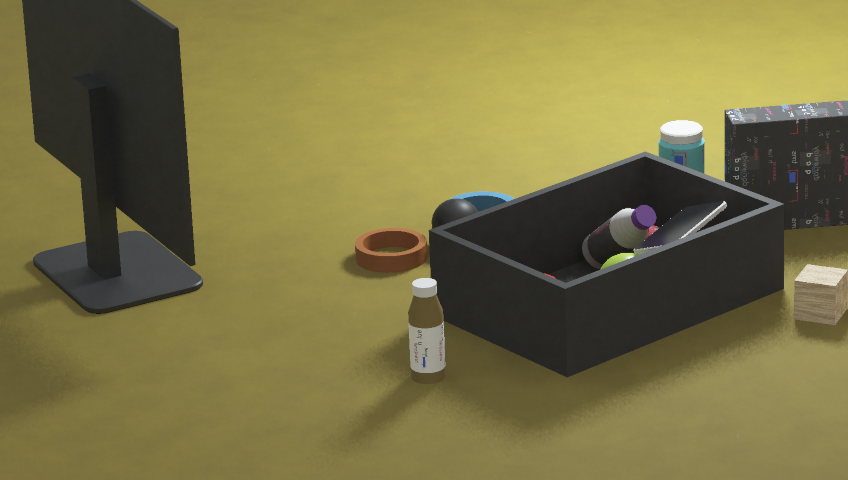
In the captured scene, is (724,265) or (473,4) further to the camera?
(473,4)

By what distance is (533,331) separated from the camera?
421.6 centimetres

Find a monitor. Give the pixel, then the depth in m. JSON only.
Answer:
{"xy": [114, 147], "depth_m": 4.428}

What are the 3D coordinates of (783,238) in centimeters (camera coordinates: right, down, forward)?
(46.5, -0.2, 438.0)

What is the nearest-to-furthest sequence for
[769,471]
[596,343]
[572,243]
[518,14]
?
[769,471]
[596,343]
[572,243]
[518,14]

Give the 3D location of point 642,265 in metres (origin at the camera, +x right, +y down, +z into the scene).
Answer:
(0.272, 0.032, 4.220)

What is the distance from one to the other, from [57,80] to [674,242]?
2.927 feet

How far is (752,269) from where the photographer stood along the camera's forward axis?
4357mm

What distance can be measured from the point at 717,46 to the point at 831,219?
732 mm

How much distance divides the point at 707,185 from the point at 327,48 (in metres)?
1.04

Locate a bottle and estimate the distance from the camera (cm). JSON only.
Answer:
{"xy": [426, 333], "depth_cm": 416.0}

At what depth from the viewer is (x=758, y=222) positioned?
433.9cm

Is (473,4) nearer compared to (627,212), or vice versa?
(627,212)

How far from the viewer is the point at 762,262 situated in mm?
4366

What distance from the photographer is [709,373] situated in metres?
4.18

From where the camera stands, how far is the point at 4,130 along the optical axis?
5.05 meters

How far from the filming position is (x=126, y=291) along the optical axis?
4459 millimetres

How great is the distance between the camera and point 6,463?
4.03 metres

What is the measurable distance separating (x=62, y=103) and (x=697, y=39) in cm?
117.5
